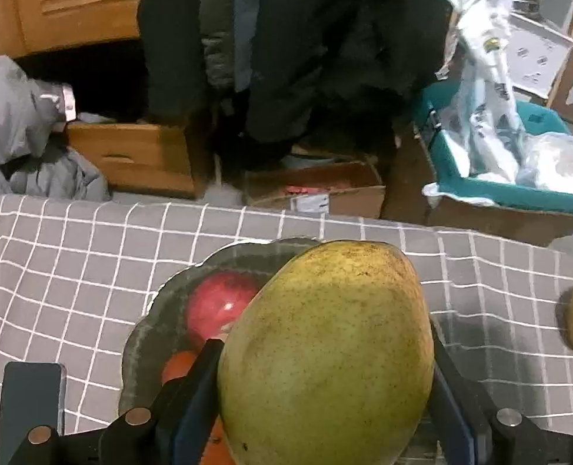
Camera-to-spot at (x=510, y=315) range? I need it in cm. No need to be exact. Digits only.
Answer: 30
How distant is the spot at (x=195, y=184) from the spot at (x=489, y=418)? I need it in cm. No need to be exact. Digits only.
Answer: 83
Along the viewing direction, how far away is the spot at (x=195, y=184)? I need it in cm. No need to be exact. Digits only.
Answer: 83
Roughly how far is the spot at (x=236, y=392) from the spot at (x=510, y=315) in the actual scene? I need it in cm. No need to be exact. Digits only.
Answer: 32
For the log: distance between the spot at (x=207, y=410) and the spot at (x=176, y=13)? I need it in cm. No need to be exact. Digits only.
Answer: 54
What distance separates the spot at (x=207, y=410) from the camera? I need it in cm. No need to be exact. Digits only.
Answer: 9
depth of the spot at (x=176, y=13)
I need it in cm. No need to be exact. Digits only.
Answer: 45
